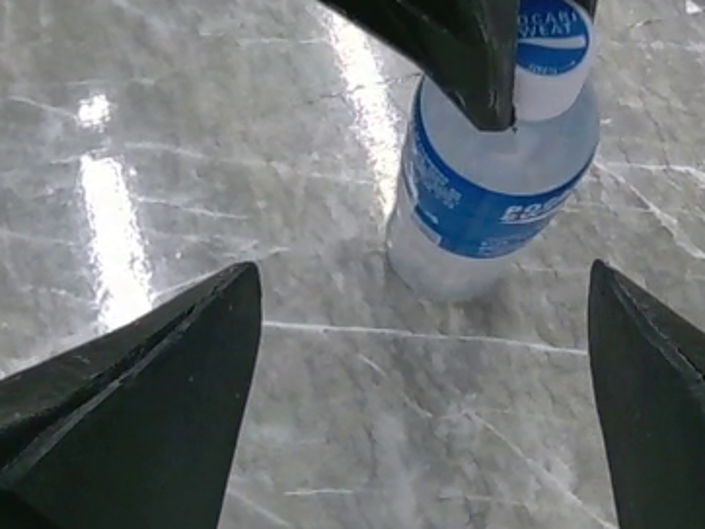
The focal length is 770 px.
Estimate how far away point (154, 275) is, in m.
0.376
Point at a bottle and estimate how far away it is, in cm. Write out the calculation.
Position in the image: (478, 191)
Edges: (421, 83), (560, 202)
Span in the image = √((560 − 421)² + (202 − 83)²) = 183 px
True span ≈ 5.8 cm
Distance = focal length × true span ÷ span in the image = 770 × 5.8 ÷ 183 = 24.4 cm
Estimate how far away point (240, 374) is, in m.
0.137
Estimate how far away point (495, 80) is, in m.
0.190
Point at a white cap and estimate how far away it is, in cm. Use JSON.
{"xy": [556, 47], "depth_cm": 19.6}
